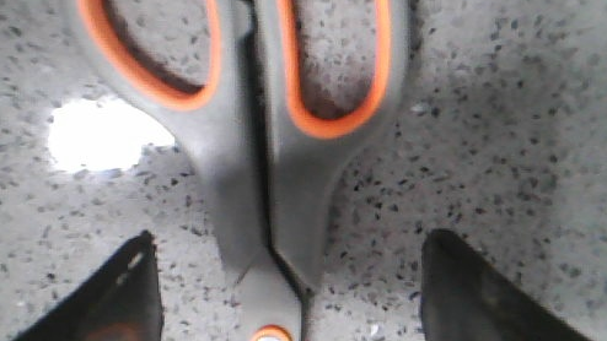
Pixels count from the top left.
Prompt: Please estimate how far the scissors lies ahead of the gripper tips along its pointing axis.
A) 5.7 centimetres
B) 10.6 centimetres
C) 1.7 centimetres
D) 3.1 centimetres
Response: D)

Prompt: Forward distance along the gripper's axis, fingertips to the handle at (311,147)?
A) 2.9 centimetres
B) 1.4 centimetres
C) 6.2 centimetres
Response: A)

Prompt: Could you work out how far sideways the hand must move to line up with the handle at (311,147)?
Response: right: 0.5 centimetres

